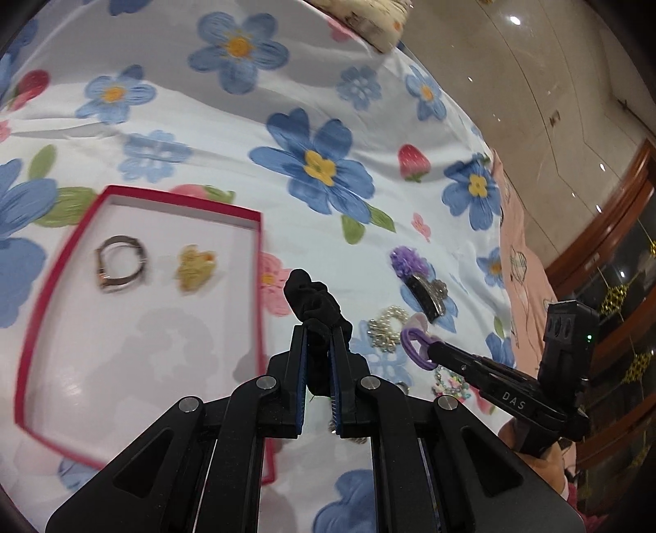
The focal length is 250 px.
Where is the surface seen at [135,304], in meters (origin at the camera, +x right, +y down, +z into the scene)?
(-0.166, 0.032, 0.189)

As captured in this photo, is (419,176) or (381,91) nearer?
(381,91)

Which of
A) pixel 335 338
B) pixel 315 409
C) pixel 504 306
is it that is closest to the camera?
pixel 335 338

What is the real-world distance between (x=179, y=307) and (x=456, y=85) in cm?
97.5

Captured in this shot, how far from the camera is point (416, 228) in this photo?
1.940ft

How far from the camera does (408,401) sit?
0.068 meters

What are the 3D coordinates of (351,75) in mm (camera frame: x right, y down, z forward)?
(75, -411, 414)

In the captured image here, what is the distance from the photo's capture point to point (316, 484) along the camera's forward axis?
0.509ft

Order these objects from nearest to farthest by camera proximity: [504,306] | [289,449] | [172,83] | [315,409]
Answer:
1. [289,449]
2. [315,409]
3. [172,83]
4. [504,306]

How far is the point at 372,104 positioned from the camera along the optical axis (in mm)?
476

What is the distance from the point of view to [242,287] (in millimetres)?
257

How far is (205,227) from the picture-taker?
283 mm

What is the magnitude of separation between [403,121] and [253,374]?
0.624 meters

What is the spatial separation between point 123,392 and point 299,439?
0.500 feet

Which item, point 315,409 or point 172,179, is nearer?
point 315,409

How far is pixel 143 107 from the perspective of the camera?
10.79 inches

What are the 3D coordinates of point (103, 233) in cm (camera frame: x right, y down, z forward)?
(-23.6, -4.0, 20.5)

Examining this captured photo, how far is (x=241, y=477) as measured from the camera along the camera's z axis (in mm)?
41

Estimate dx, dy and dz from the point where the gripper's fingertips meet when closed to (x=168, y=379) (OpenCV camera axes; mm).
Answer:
(-119, 54, 35)

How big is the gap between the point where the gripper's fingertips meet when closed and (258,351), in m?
0.111

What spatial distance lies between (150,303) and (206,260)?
71 mm

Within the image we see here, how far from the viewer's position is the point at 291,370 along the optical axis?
3.34 inches

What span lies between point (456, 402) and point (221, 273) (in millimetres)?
245

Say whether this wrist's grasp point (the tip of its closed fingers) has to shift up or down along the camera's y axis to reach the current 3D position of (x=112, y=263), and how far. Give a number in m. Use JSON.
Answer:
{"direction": "up", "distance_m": 0.041}

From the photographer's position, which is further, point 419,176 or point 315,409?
point 419,176

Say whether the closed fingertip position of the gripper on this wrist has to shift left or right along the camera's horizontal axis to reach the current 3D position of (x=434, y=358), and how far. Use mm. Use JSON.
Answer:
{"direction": "right", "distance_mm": 109}

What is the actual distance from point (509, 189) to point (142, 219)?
1.322 meters
